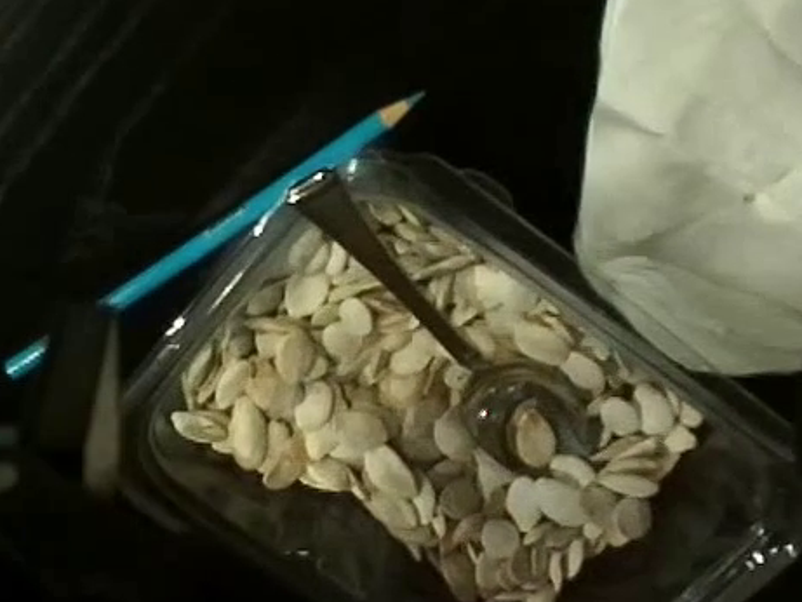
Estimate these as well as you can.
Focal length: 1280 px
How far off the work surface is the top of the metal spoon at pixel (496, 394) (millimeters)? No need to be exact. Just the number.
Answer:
77
